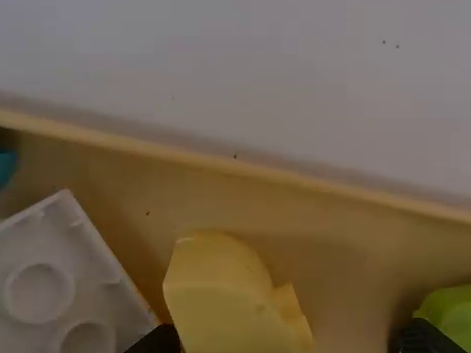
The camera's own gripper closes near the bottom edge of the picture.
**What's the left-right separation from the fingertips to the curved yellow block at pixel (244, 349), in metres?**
Left by 0.010 m

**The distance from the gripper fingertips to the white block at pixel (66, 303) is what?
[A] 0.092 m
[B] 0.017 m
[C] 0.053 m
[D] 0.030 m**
[C]

